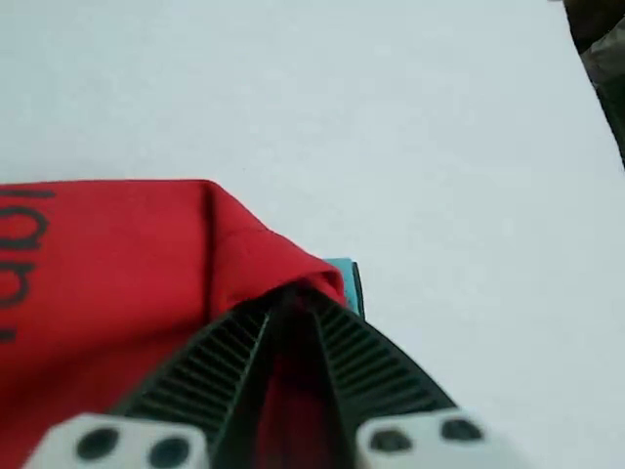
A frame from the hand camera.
Taking the point at column 187, row 281 as the reference, how far behind it is the point at column 470, row 187 in depth (cm)? -> around 9.1 cm
What is the range offset of the point at column 511, row 73 behind the point at column 143, row 155 (cm)? -> around 9.2 cm
I'd like the distance from the camera to the point at column 304, row 149. Answer in cm. -> around 20.7 cm
distance from camera to the point at column 430, row 276 (cm)? -> around 20.8 cm
How far does the camera sit from the point at column 195, row 63 (cm)? -> around 20.3 cm
In three-dimensional space, how far apart are the point at column 187, row 281 and the point at column 143, row 155 (cm)? -> around 6.9 cm
dist the point at column 470, row 187 to the point at column 430, row 276 (cm)? -> around 5.8 cm
Estimate, in the real 3D scene, the distance from the point at column 195, row 63 to the point at column 511, row 73. Answer in cm. -> around 18.9 cm
